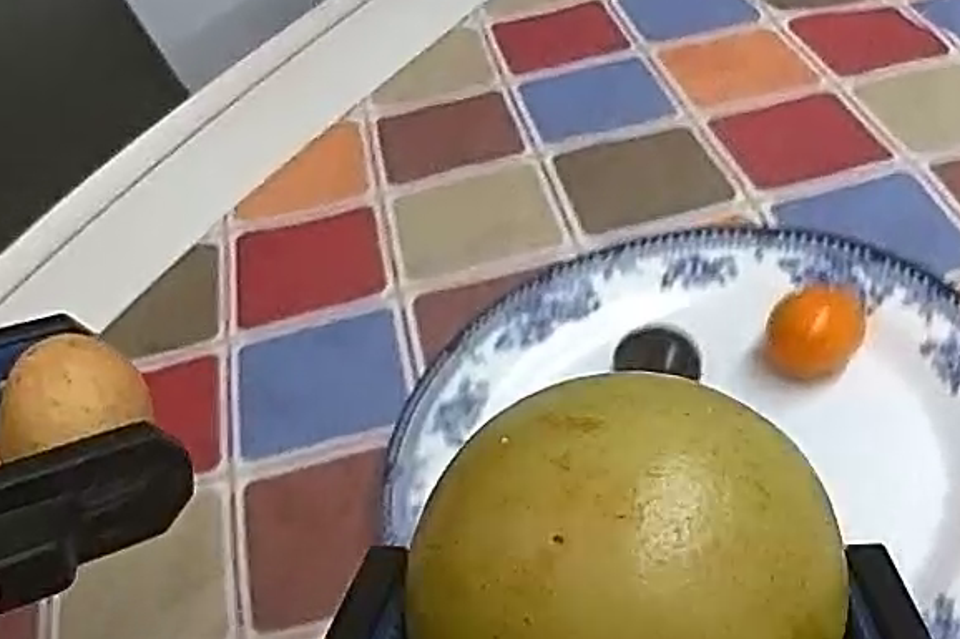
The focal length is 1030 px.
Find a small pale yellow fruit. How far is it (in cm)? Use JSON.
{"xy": [70, 384], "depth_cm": 13.6}
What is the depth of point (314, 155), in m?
0.497
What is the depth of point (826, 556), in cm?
9.7
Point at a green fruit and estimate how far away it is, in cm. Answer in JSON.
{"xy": [623, 563], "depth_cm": 8.9}
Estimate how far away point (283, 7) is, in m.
1.201
